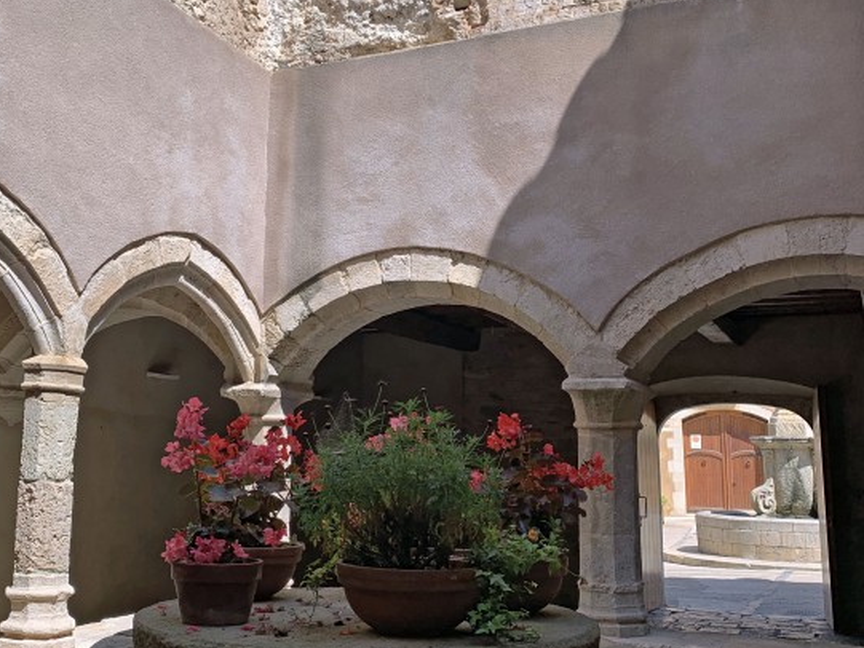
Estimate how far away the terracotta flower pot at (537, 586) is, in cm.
346.7
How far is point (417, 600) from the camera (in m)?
2.967
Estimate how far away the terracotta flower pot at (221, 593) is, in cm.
320.3
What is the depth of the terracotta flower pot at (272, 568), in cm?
366.4
